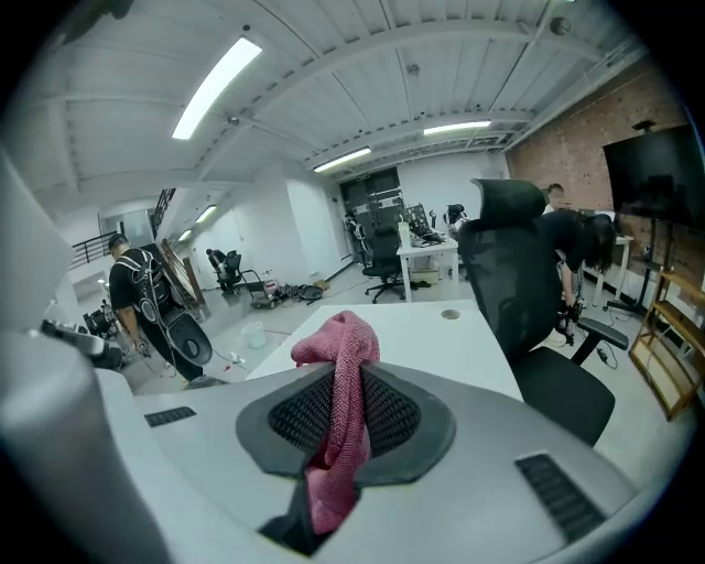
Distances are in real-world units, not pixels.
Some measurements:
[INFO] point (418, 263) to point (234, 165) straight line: 3.81m.
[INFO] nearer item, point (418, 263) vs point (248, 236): Point (418, 263).
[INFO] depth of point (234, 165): 2.43m.
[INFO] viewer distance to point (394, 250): 2.55m.
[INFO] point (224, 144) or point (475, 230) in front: Point (475, 230).
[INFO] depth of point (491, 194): 0.37m.
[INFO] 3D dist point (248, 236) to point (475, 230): 4.48m.
